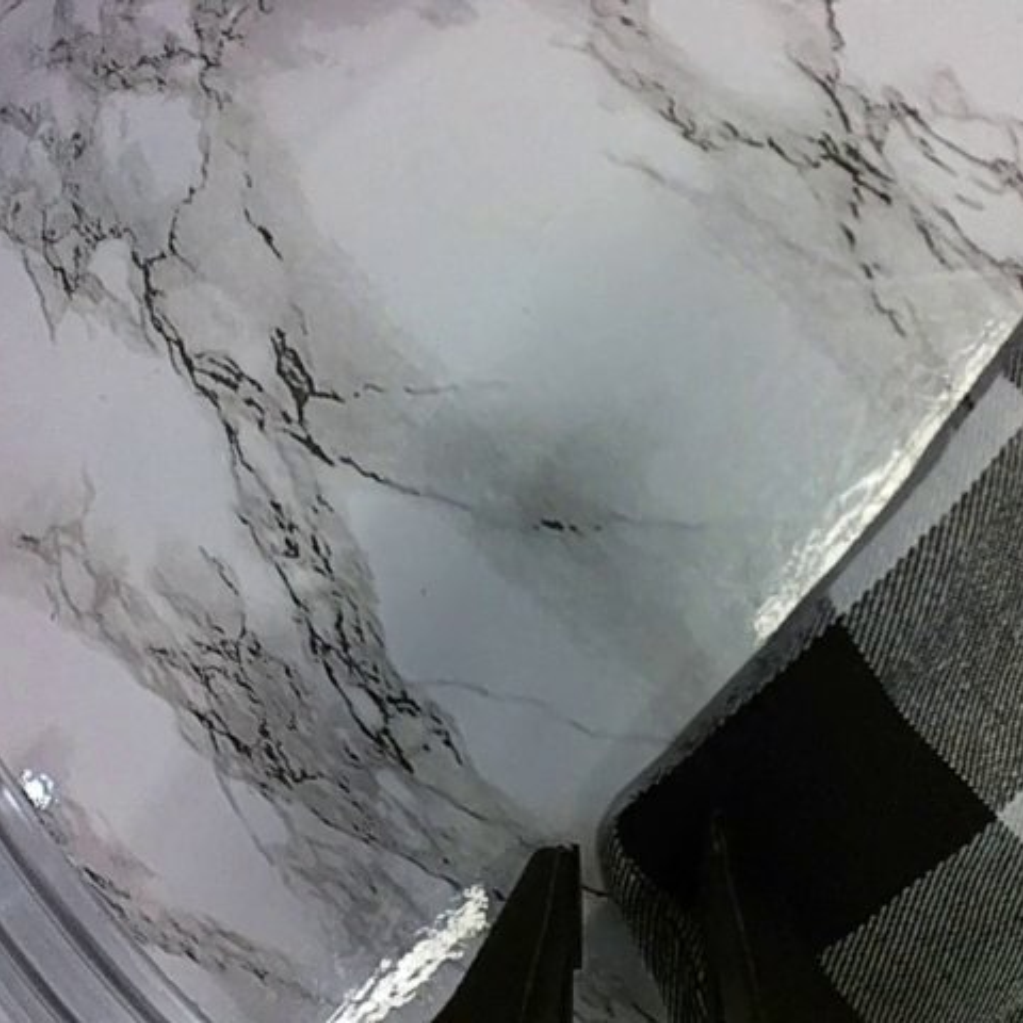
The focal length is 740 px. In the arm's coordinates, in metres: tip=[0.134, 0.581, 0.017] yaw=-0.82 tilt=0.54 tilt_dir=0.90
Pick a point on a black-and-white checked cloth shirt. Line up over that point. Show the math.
Black-and-white checked cloth shirt: at (1017, 768)
Where the gripper would land: (632, 876)
Error right in the picture ≈ 0.055 m
Error up in the picture ≈ 0.015 m
Picture right, in the arm's axes = (cos(yaw), sin(yaw)) = (cos(-0.82), sin(-0.82)) = (0.682, -0.731)
Picture up, in the arm's axes = (-sin(yaw), cos(yaw)) = (0.731, 0.682)
Move = error right · picture right + error up · picture up = 0.055 · (0.682, -0.731) + 0.015 · (0.731, 0.682) = (0.048, -0.030) m
New position = tip + move = (0.134, 0.581) + (0.048, -0.030) = (0.182, 0.551) m
Length of the move = √(0.048² + (-0.030)²) = 0.057 m
Lined up to begin with (within 0.02 m)? 0.057 ≥ 0.02, so no
